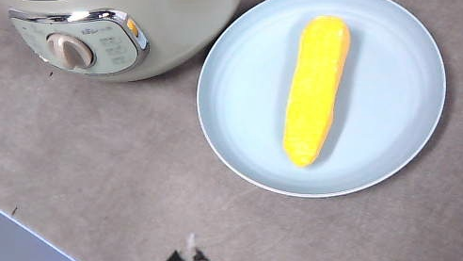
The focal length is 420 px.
Question: After trading the spots of the knob located at (x=69, y=49) and the corn located at (x=326, y=35), which way would the knob located at (x=69, y=49) have moved in the picture, left or right?
Answer: Right

Question: Would the knob located at (x=69, y=49) be in the half of this photo touching the neighbouring image if the neighbour went on the right?
Answer: No

Question: If you need the shorter item, which of the plate located at (x=392, y=87) or the knob located at (x=69, y=49) should you not choose?
Answer: The plate

